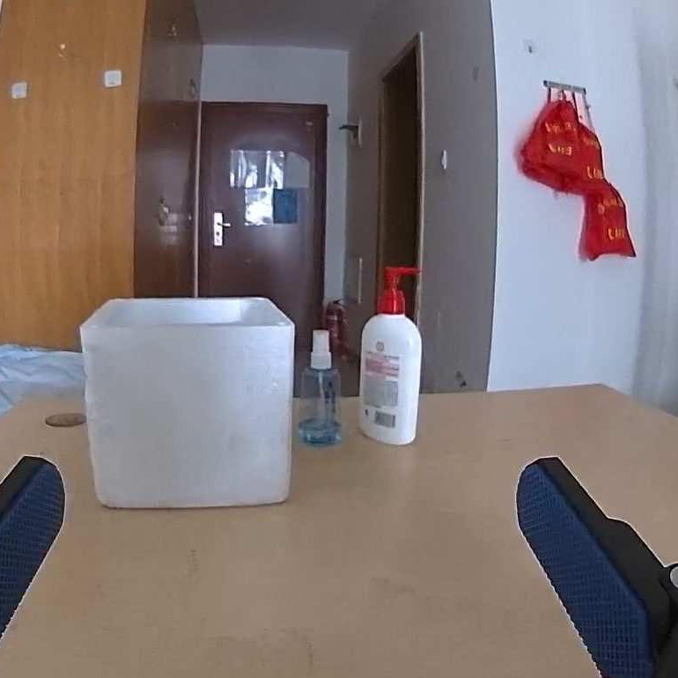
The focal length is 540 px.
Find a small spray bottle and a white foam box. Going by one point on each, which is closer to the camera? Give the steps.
Small spray bottle: pixel (321, 379), depth ~ 58.7 cm
White foam box: pixel (189, 415), depth ~ 42.8 cm
Depths: 42.8 < 58.7
Closer to the camera: white foam box
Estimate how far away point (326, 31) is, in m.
3.783
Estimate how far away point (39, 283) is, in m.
1.788
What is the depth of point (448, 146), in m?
2.230
